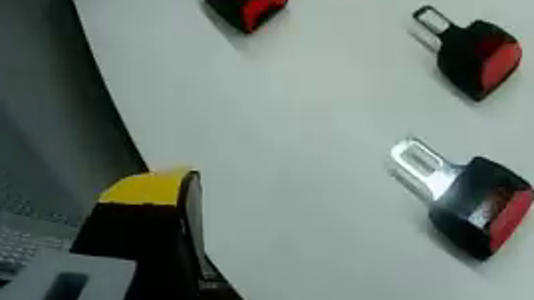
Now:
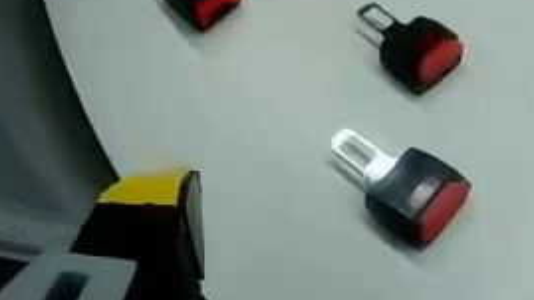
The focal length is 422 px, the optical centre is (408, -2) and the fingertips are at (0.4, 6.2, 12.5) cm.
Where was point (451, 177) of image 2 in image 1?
[518, 186]
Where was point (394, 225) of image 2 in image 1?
[458, 236]
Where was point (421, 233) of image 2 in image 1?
[490, 243]
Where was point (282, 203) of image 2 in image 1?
[345, 218]
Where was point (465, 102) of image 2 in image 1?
[526, 108]
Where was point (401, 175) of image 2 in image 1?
[468, 185]
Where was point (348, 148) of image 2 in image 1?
[409, 157]
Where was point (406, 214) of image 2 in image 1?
[476, 225]
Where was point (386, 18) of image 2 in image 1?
[441, 21]
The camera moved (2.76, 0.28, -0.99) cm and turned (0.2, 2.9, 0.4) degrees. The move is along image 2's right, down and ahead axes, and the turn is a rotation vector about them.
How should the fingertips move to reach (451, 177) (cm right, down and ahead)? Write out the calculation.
In image 1: (518, 186)
Lens distortion: too large to triangulate
Estimated depth ≈ 23.4 cm
Right of the camera ≈ 2.6 cm
Down from the camera ≈ 10.7 cm
From the fingertips = (right, down, depth) − fingertips = (2.6, 10.7, 23.4) − (0.4, 6.2, 12.5) = (2.2, 4.5, 10.9) cm
Between the fingers? no
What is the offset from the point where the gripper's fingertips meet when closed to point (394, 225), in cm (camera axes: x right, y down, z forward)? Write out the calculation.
In image 1: (458, 236)
Lens distortion: too large to triangulate
Estimated depth ≈ 22.1 cm
Right of the camera ≈ -0.8 cm
Down from the camera ≈ 13.3 cm
From the fingertips = (right, down, depth) − fingertips = (-0.8, 13.3, 22.1) − (0.4, 6.2, 12.5) = (-1.2, 7.1, 9.6) cm
Between the fingers? no
